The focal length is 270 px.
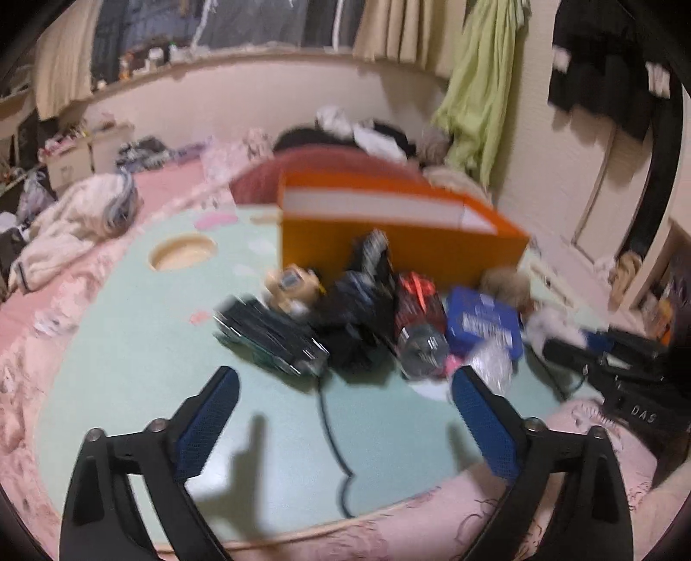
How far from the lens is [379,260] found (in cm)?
17.1

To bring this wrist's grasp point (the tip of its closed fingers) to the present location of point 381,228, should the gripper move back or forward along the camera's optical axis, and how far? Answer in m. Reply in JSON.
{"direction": "forward", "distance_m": 0.050}

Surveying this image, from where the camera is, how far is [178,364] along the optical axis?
143mm

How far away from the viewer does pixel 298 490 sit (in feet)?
0.324

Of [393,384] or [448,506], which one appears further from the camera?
[393,384]

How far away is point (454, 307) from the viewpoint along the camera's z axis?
180 mm

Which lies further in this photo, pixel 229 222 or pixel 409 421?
pixel 229 222

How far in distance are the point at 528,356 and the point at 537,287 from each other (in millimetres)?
129

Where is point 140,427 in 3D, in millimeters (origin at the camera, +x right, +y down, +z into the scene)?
(-116, 76, 103)

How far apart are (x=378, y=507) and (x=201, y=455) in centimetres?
8.6

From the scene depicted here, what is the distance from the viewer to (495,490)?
0.310 feet

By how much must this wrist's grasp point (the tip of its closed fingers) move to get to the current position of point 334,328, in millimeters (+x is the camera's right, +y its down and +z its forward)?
(-6, -15, 22)

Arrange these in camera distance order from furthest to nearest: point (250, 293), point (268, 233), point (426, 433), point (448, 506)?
point (268, 233) → point (250, 293) → point (426, 433) → point (448, 506)

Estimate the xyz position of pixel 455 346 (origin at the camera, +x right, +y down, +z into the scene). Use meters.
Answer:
(0.073, 0.035, 0.161)

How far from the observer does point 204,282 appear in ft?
0.682

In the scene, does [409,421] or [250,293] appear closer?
[409,421]

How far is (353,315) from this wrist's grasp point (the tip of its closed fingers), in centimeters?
3.0

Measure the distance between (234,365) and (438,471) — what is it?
134mm

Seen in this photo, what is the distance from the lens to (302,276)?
174mm

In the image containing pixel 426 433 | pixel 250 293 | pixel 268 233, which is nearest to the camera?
pixel 426 433

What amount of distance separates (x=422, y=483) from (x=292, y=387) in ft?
0.299

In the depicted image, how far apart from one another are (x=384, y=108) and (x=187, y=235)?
4.223 ft

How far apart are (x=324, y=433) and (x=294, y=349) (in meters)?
0.050

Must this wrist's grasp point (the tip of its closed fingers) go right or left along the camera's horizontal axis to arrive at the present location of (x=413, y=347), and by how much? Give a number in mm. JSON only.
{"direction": "right", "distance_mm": 41}

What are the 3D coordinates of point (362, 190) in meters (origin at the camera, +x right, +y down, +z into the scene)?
(0.021, -0.120, 0.295)

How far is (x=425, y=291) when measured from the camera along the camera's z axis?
177 millimetres

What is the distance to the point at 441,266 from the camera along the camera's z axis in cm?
21.3
